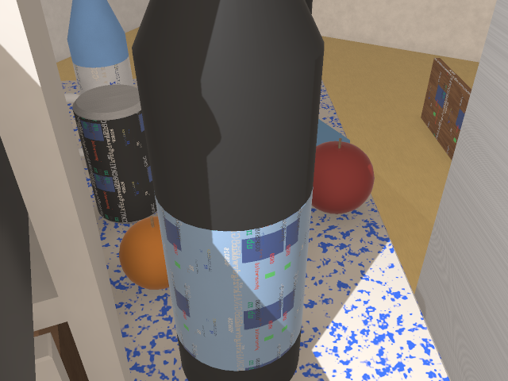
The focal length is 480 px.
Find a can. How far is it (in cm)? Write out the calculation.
Location: (116, 152)
Edges: (103, 85), (125, 223)
Apparent size = √((125 − 103)² + (223 − 85)²) = 140 px
Real size ≈ 13.2 cm
Distance from the camera = focal length × real size ÷ apparent size = 480 × 13.2 ÷ 140 = 45.3 cm
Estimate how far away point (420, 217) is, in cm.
184.5
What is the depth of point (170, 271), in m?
0.28
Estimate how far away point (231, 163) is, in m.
0.21
